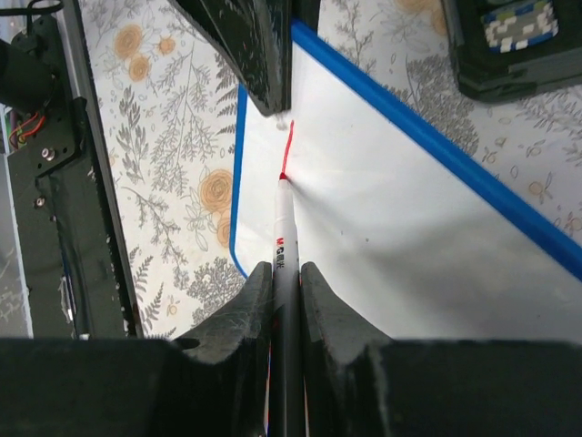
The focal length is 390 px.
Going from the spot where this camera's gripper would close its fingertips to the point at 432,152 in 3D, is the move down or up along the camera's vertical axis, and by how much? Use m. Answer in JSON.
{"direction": "up", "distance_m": 0.039}

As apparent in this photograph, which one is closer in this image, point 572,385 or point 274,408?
point 572,385

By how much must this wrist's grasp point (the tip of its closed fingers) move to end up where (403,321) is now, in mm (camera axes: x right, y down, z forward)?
(51, 25, 22)

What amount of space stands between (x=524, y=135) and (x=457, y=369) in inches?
11.76

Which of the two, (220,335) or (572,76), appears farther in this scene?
(572,76)

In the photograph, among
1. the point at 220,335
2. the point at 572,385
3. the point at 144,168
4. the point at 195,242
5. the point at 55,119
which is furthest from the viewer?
the point at 55,119

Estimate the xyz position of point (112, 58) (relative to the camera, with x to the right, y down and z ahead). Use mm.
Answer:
(-199, -178, 436)

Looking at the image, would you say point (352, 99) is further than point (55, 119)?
No

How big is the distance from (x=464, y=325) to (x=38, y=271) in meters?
0.44

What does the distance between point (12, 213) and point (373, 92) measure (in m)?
0.48

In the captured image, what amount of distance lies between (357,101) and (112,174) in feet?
1.15

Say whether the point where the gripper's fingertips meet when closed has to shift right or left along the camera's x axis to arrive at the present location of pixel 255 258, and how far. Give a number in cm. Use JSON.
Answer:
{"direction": "left", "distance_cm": 2.3}

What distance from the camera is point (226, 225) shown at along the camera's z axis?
1.156 feet

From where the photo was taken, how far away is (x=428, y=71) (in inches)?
12.20

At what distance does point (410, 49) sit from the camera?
31.8 cm

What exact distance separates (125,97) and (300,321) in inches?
15.24

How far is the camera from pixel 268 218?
0.739 feet

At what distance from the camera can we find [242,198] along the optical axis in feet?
0.78

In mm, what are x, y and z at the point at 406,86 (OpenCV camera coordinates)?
(92, -106, 314)

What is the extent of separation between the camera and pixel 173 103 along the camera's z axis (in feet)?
1.30

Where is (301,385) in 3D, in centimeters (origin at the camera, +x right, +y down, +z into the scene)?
(0.3, 4.4, 10.3)

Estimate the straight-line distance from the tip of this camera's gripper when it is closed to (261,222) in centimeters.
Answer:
9.0

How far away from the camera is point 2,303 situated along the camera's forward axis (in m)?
0.43

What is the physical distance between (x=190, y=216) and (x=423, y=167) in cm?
28.0

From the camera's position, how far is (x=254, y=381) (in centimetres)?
7.2

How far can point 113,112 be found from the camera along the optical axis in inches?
16.67

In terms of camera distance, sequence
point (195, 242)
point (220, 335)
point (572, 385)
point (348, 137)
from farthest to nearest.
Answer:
point (195, 242) > point (348, 137) > point (220, 335) > point (572, 385)
